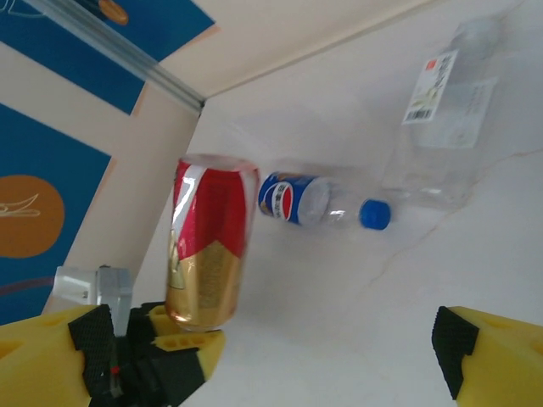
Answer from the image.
To bring the red-and-gold plastic bottle seen at [208, 242] into the middle of the view after focusing on the blue-labelled bottle seen at [316, 202], should I tell the operator to pan right or left?
(1) left
(2) right
=> (1)
To slide the blue-labelled bottle seen at [316, 202] toward the red-and-gold plastic bottle seen at [208, 242], which way should I push it, left or right, from the camera's view?
(1) right
(2) left
=> (2)
Assuming they are the same real size, which would fill less of this camera's frame, the blue-labelled bottle seen at [316, 202] or the red-and-gold plastic bottle seen at [208, 242]?
(1) the red-and-gold plastic bottle
(2) the blue-labelled bottle
=> (2)
A rangefinder aimed at the red-and-gold plastic bottle seen at [208, 242] accidentally measured the blue-labelled bottle seen at [316, 202] instead. Is the resulting reading for the red-and-gold plastic bottle seen at [208, 242] too low or too high?
(1) too high
(2) too low
=> (1)
